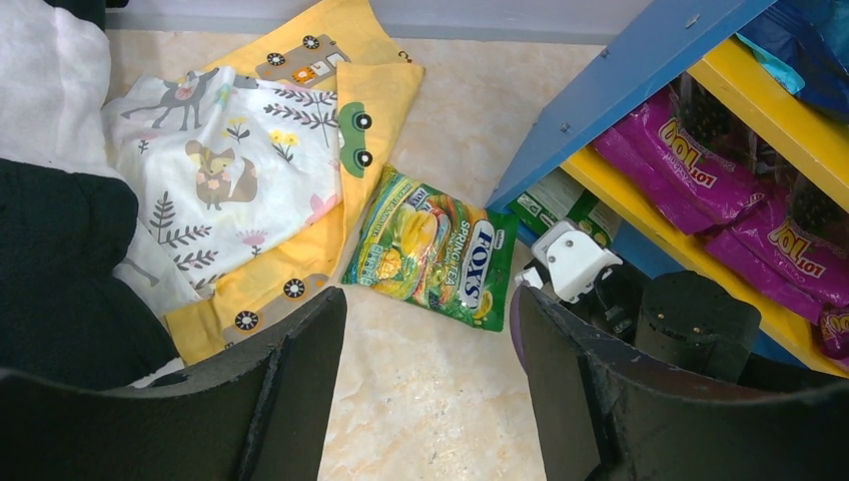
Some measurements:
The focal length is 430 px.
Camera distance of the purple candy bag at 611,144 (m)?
0.361 metres
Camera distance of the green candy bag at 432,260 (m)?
0.434 metres
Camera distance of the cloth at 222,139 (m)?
0.395 metres
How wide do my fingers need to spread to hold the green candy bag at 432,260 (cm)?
11.8 centimetres
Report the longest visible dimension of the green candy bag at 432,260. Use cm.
16.7 centimetres
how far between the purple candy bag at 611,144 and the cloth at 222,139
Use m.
0.345 metres
